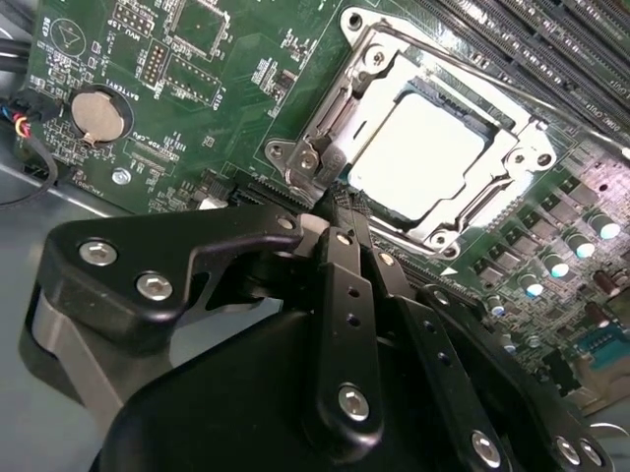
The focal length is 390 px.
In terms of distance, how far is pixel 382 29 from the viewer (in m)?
0.131

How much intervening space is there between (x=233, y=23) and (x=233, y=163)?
5.3 centimetres

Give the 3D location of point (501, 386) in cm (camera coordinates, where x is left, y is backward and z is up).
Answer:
(-4.5, -9.2, -3.6)

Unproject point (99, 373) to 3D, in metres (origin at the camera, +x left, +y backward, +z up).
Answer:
(0.035, -0.064, -0.023)

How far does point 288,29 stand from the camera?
136 millimetres

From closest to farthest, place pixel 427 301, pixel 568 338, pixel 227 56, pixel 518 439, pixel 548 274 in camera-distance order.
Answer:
pixel 518 439 → pixel 427 301 → pixel 227 56 → pixel 548 274 → pixel 568 338

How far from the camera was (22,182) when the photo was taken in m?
0.162

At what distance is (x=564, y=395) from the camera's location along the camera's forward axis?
0.672ft

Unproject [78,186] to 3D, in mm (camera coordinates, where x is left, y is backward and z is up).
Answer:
(105, -174, 21)

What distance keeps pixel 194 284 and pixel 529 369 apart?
221 mm

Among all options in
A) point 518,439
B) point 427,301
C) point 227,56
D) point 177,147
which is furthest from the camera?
point 177,147

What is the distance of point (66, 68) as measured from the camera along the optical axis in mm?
145

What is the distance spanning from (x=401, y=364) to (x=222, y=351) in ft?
0.131

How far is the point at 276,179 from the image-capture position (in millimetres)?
168

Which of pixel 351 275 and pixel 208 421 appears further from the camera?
pixel 351 275

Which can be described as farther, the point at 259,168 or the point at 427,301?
the point at 259,168

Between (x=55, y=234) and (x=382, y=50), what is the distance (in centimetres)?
11.3

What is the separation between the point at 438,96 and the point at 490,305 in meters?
0.110

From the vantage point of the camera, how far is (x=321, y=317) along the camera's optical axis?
8.0cm

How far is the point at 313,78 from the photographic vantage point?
144mm

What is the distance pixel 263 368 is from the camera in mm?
70

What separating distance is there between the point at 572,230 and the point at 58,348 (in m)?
0.197

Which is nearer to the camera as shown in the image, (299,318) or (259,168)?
(299,318)
